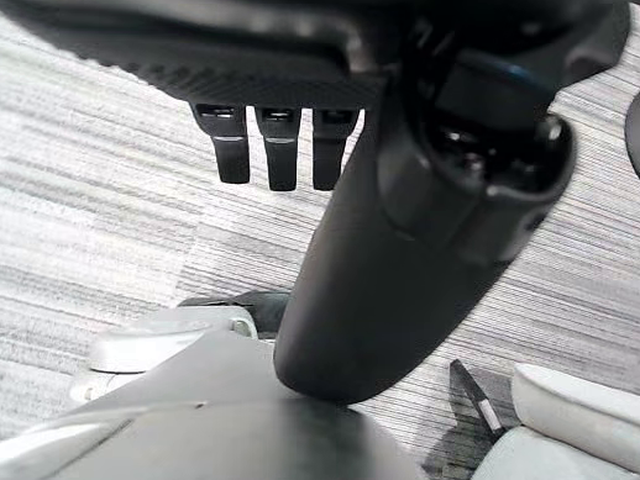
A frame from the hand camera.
Input: Next, the distance between the spot at pixel (x=279, y=278) and the spot at pixel (x=449, y=301). (Unit: m)
Output: 0.516 metres
Input: Is the spot at pixel (x=344, y=426) nearer the camera than the spot at pixel (x=599, y=368), or is it the reverse?
Output: the spot at pixel (x=344, y=426)
Input: Now determine: the spot at pixel (x=131, y=132) or the spot at pixel (x=143, y=385), which is farther from the camera?
Output: the spot at pixel (x=131, y=132)
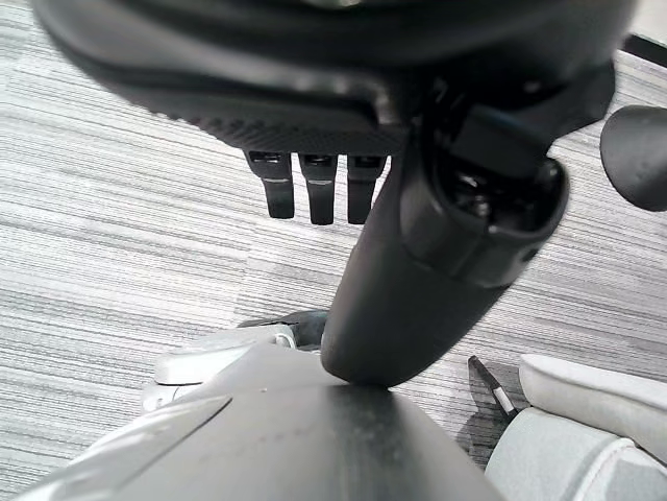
Input: Next, the distance between the spot at pixel (x=151, y=67) and the spot at pixel (x=385, y=439). (Unit: m)
Output: 0.088 metres
Input: Is the spot at pixel (x=247, y=358) nearer the camera than the spot at pixel (x=270, y=380), or is it the reverse?
Output: the spot at pixel (x=270, y=380)
Input: Now determine: the spot at pixel (x=268, y=442) or the spot at pixel (x=511, y=311), which is farther from the camera?
Output: the spot at pixel (x=511, y=311)
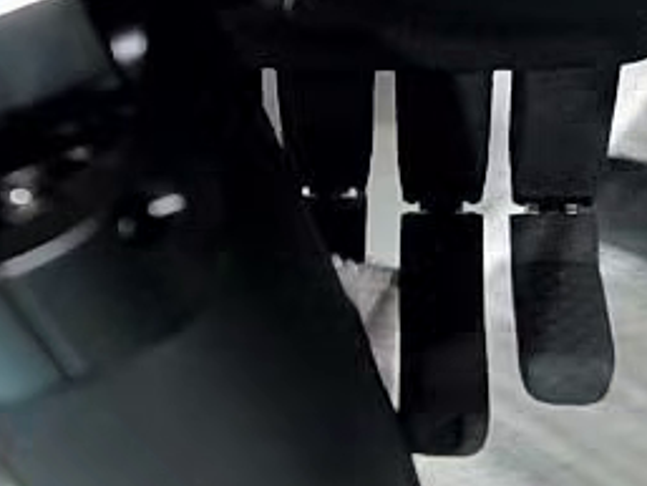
Input: Next, the distance between the spot at pixel (x=18, y=414) and the spot at pixel (x=315, y=348). (Unit: m)
Output: 0.028 metres
Input: Now determine: the spot at pixel (x=305, y=169) or the spot at pixel (x=18, y=414), which is farther from the camera?
Output: the spot at pixel (x=305, y=169)
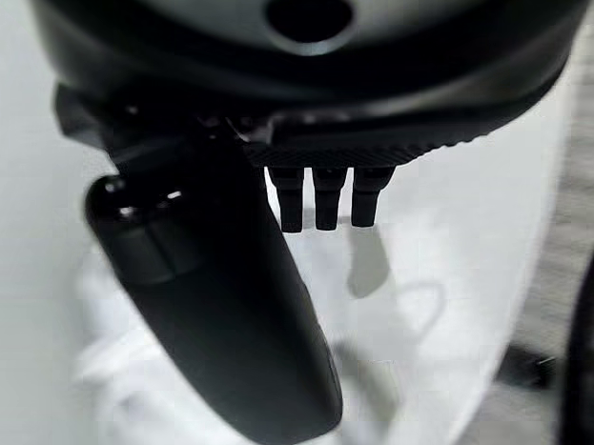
Input: Next, the distance between the spot at pixel (x=113, y=267) and the spot at pixel (x=201, y=291). (Unit: m)
Output: 0.019 metres
Input: Now determine: the spot at pixel (x=269, y=420) or the spot at pixel (x=367, y=128), which is farther from the camera?
Output: the spot at pixel (x=269, y=420)
